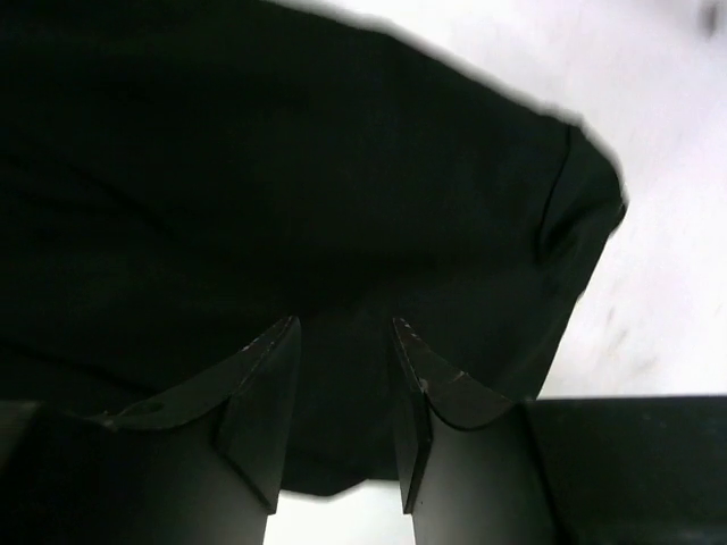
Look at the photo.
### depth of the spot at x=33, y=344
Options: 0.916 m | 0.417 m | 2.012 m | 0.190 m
0.190 m

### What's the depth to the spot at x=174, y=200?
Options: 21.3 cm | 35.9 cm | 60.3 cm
21.3 cm

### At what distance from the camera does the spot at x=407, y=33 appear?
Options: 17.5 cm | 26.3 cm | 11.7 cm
26.3 cm

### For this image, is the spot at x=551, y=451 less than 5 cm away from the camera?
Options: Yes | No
Yes

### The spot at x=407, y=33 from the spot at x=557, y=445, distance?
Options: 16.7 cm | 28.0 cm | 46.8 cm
28.0 cm

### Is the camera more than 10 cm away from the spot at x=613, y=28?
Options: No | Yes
Yes

